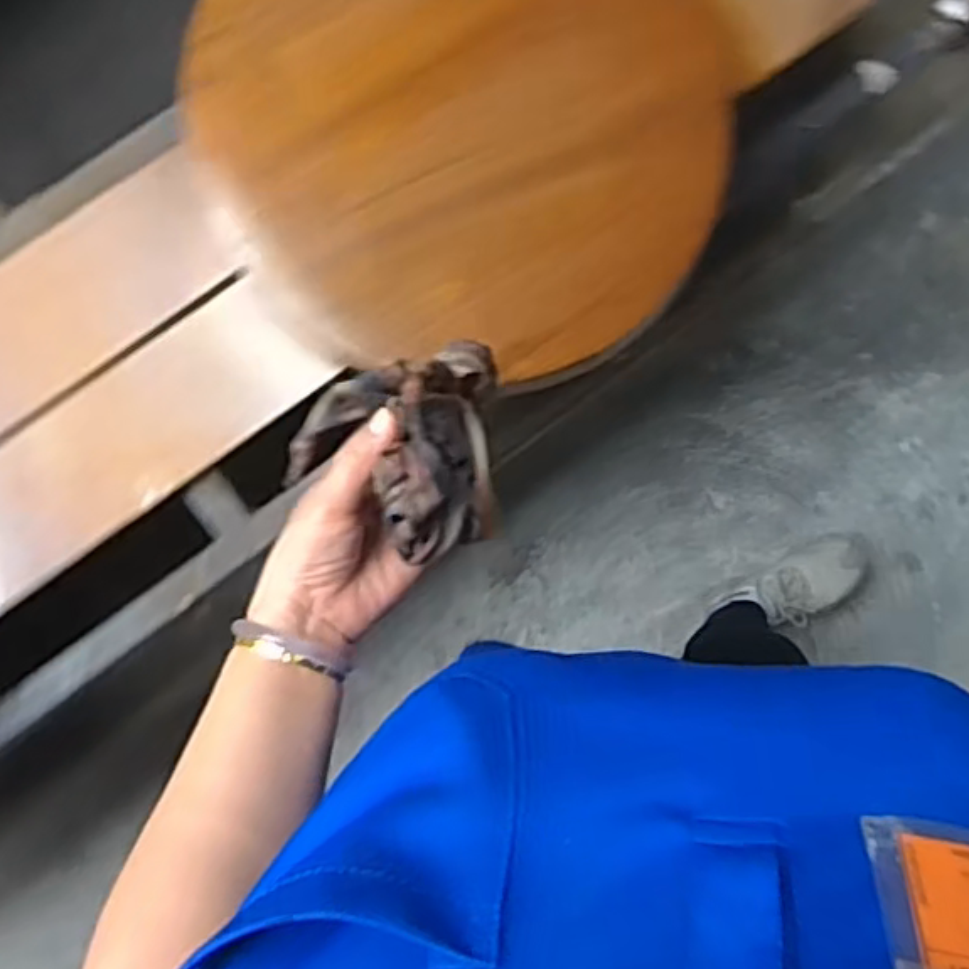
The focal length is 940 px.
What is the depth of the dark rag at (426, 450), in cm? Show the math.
Opposite edges: (422, 359), (422, 567)
True size ≈ 11.8 cm
Size in pixels = 567 − 359 = 208 px
Distance from the camera = focal length × true size / size in pixels = 940 × 11.8 / 208 = 53.3 cm
